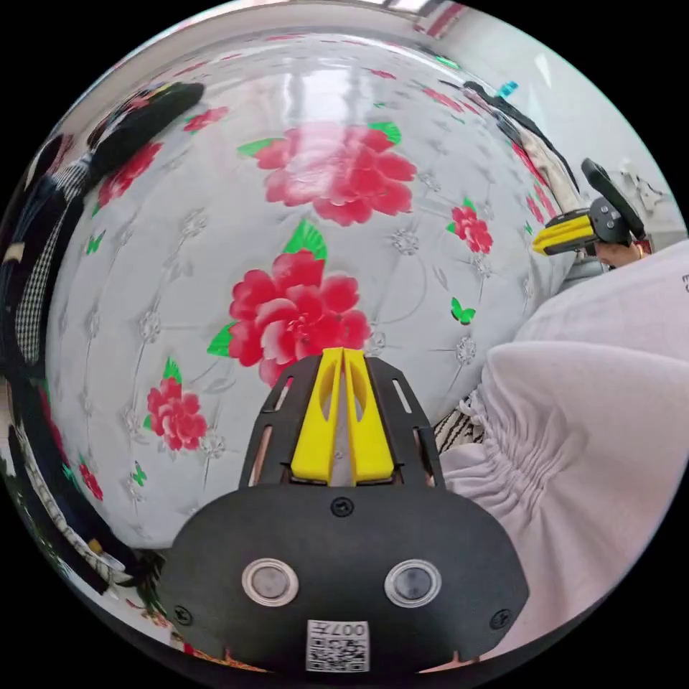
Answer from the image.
(1) Answer this for the image: the glossy white cover near (215, 237) closer to the camera than the point at (491, 234)? Yes or no? If something is missing from the image, reply 'null'.
Solution: yes
